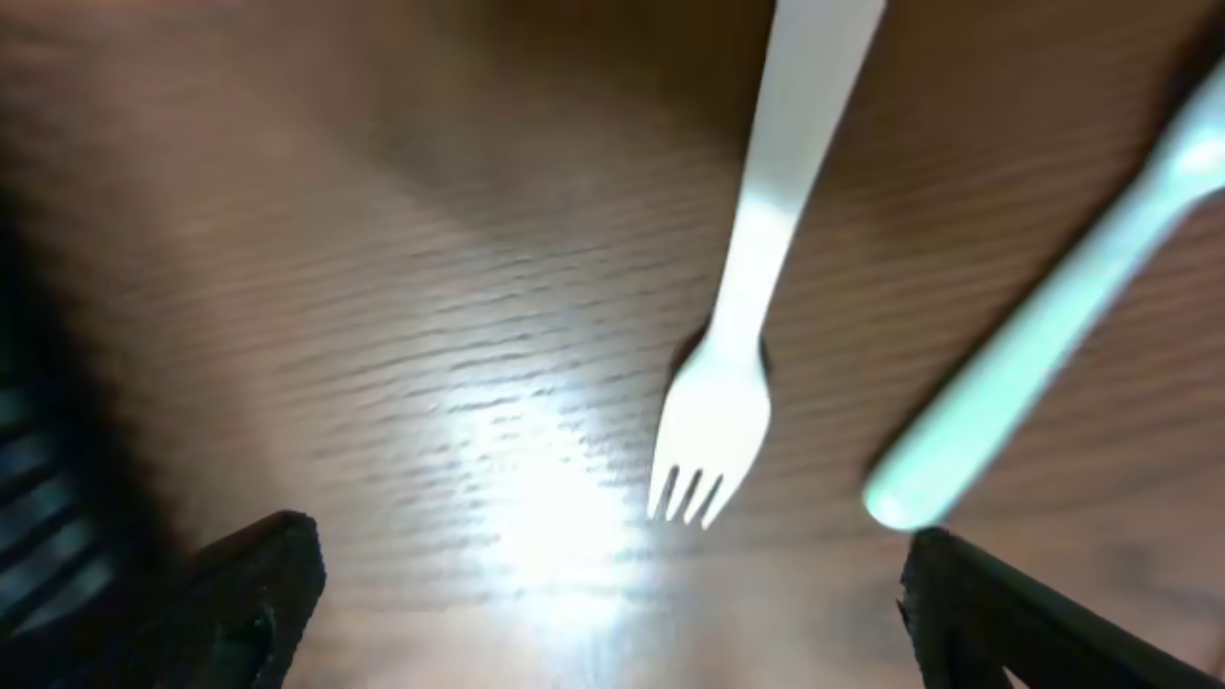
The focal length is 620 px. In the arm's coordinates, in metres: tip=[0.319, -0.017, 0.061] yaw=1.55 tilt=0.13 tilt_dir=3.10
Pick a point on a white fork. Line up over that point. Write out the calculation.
White fork: pixel (716, 404)
Going straight down, the gripper lands at: (607, 393)
Error right in the picture ~ 0.029 m
Error up in the picture ~ -0.002 m
Picture right, in the arm's axes = (cos(yaw), sin(yaw)) = (cos(1.55), sin(1.55)) = (0.021, 1.000)
Picture up, in the arm's axes = (-sin(yaw), cos(yaw)) = (-1.000, 0.021)
Move = error right * picture right + error up * picture up = 0.029 * (0.021, 1.000) + (-0.002) * (-1.000, 0.021) = (0.003, 0.029) m
Goal = tip + move = (0.319, -0.017) + (0.003, 0.029) = (0.322, 0.012) m
Length of the move = sqrt(0.003**2 + 0.029**2) = 0.029 m
Already lined up (within 0.02 m)? 0.029 >= 0.02, so no
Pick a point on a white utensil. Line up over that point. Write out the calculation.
White utensil: pixel (946, 448)
Going straight down, the gripper lands at: (607, 393)
Error right in the picture ~ 0.088 m
Error up in the picture ~ -0.011 m
Picture right, in the arm's axes = (cos(yaw), sin(yaw)) = (cos(1.55), sin(1.55)) = (0.021, 1.000)
Picture up, in the arm's axes = (-sin(yaw), cos(yaw)) = (-1.000, 0.021)
Move = error right * picture right + error up * picture up = 0.088 * (0.021, 1.000) + (-0.011) * (-1.000, 0.021) = (0.013, 0.088) m
Goal = tip + move = (0.319, -0.017) + (0.013, 0.088) = (0.332, 0.071) m
Length of the move = sqrt(0.013**2 + 0.088**2) = 0.089 m
Already lined up (within 0.02 m)? 0.089 >= 0.02, so no
